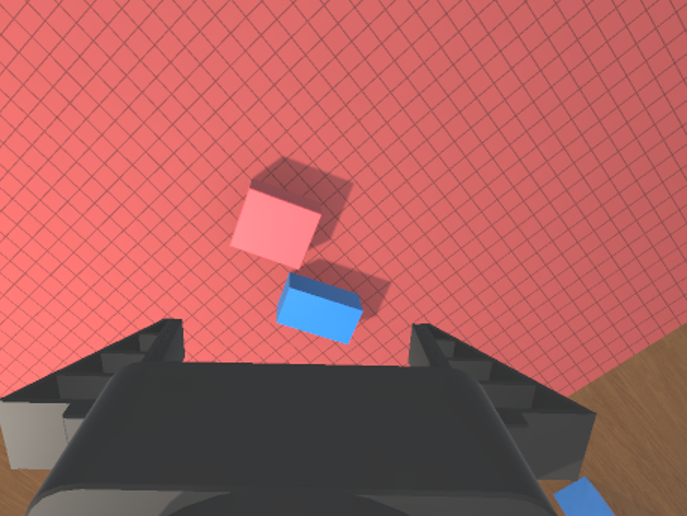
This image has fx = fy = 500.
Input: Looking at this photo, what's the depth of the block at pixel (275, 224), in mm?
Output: 367 mm
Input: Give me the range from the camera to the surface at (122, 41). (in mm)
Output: 344 mm
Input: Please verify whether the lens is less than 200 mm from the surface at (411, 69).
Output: no
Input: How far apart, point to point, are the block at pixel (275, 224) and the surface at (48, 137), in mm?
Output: 183 mm
